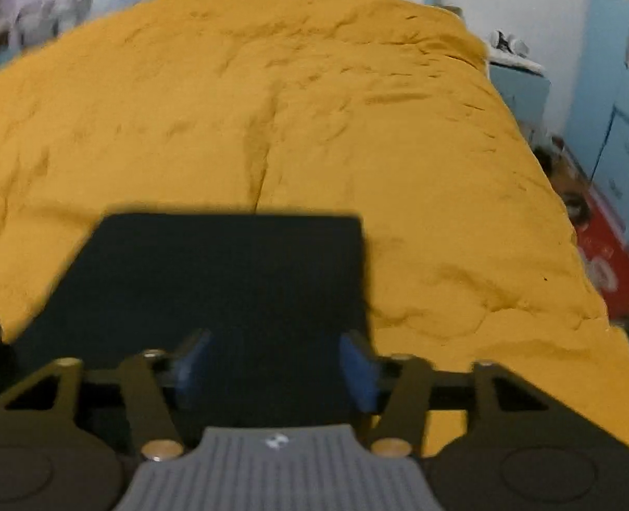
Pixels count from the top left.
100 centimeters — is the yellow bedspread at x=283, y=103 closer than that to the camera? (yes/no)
Yes

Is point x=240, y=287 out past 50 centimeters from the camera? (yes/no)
No

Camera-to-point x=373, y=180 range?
41.0 centimeters

